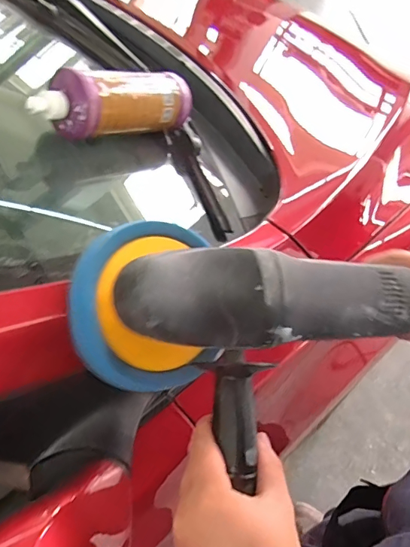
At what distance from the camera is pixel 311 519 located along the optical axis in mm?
1137

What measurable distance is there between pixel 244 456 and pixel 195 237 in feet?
0.632

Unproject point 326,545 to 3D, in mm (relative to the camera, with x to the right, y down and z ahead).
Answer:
(106, 239, 383)

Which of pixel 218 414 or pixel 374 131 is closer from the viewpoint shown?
pixel 218 414

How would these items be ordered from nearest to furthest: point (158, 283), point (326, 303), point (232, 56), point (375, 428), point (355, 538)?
point (158, 283) → point (326, 303) → point (355, 538) → point (375, 428) → point (232, 56)

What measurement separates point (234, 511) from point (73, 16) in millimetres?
1002

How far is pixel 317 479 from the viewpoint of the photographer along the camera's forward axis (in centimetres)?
124.2

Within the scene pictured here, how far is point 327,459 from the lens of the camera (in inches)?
50.08

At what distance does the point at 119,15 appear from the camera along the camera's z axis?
0.942m

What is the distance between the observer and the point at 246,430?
311 millimetres

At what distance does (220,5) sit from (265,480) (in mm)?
1654

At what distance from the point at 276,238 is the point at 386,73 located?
2.831 ft

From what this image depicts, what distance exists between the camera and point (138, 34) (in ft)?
2.973

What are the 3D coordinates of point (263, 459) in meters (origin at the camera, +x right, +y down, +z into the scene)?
(0.042, 0.134, 0.312)

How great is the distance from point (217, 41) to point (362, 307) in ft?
5.478

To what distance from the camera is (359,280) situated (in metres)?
0.365

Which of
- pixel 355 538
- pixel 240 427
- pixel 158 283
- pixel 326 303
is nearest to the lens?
pixel 158 283

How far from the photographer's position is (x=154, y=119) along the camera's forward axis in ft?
1.955

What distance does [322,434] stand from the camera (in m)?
1.307

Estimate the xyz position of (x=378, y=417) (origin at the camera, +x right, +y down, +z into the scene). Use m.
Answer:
(0.517, 0.435, 1.326)

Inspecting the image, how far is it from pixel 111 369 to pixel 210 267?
0.125m

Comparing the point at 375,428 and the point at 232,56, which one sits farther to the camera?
the point at 232,56

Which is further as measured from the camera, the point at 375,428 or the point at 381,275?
the point at 375,428
